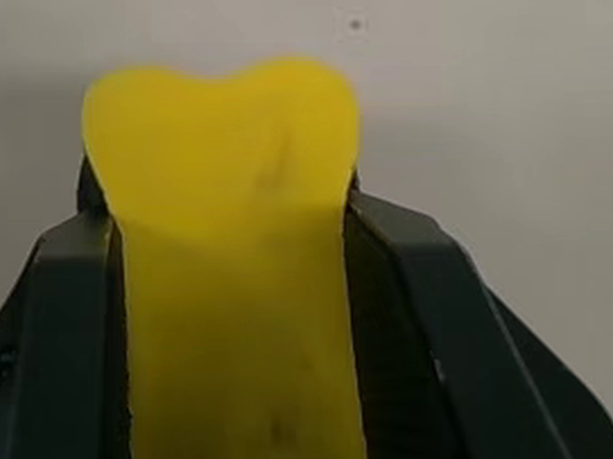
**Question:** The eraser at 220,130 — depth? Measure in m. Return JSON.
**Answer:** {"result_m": 0.099}

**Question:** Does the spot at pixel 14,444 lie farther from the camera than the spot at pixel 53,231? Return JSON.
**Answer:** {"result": false}

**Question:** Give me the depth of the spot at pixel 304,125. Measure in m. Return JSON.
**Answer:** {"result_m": 0.101}

